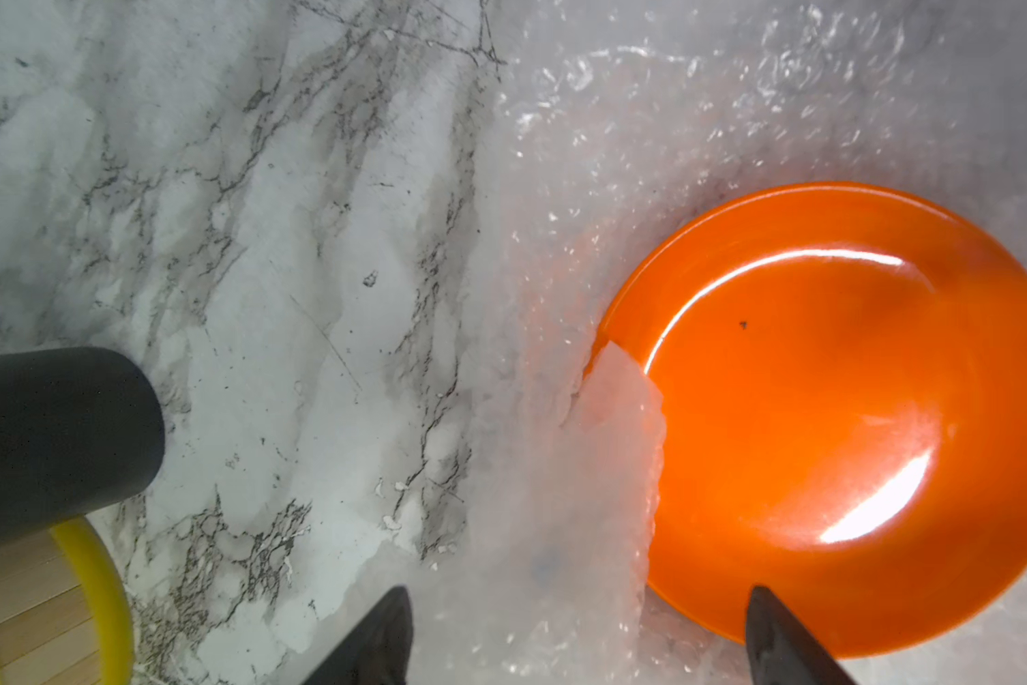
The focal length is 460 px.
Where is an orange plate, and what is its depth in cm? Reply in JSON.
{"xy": [846, 340], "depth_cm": 14.9}
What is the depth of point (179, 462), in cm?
23.1
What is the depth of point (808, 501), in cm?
15.8
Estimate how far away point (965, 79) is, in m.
0.139
